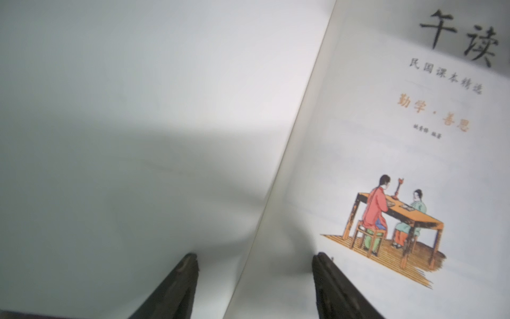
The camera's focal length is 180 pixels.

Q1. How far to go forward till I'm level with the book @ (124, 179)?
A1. 1.5 cm

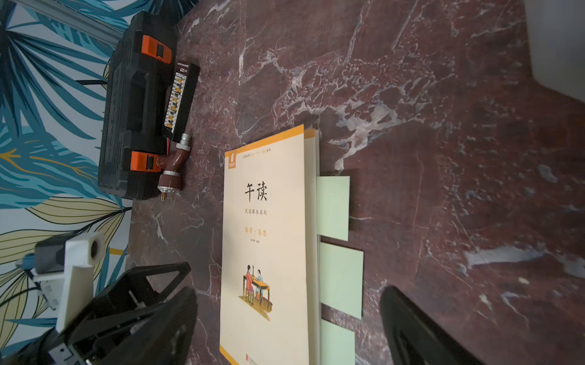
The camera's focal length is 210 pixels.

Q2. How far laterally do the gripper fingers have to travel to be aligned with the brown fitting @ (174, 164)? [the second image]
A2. left: 21.2 cm

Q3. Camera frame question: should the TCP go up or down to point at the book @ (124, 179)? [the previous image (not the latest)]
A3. up

